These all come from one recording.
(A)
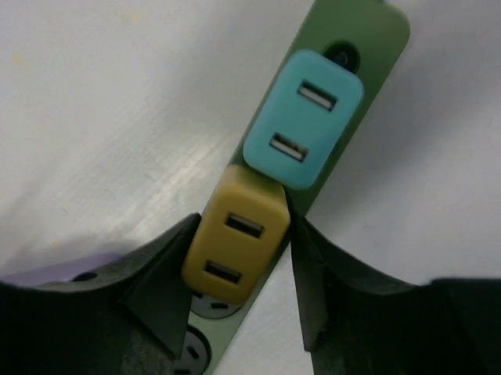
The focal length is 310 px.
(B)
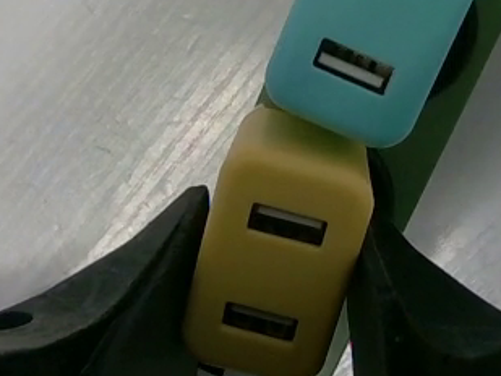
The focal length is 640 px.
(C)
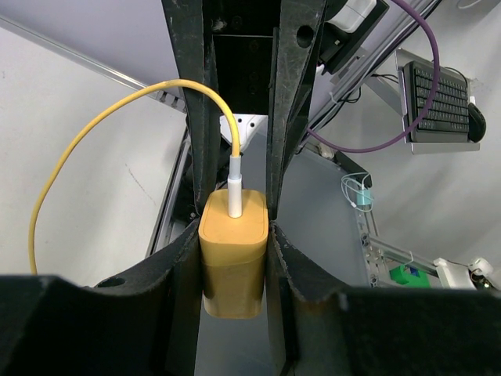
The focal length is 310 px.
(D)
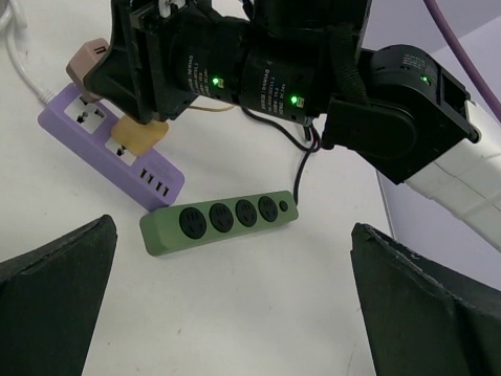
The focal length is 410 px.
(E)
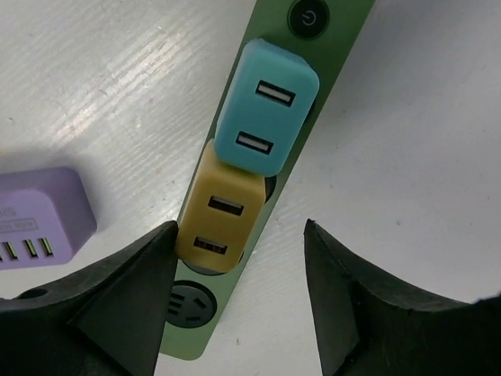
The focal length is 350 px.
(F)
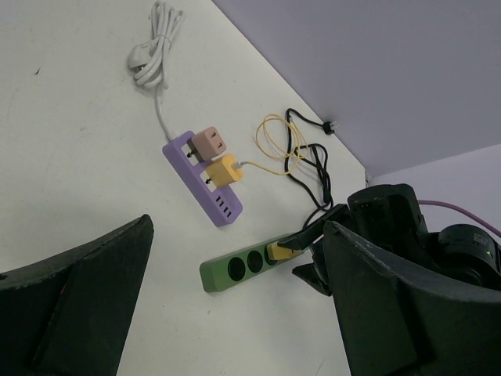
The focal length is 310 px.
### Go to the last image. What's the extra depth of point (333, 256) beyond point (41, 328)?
62 mm

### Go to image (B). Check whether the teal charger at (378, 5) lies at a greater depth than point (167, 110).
nope

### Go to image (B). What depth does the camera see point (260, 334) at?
113 mm

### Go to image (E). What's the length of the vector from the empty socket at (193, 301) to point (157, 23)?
156 mm

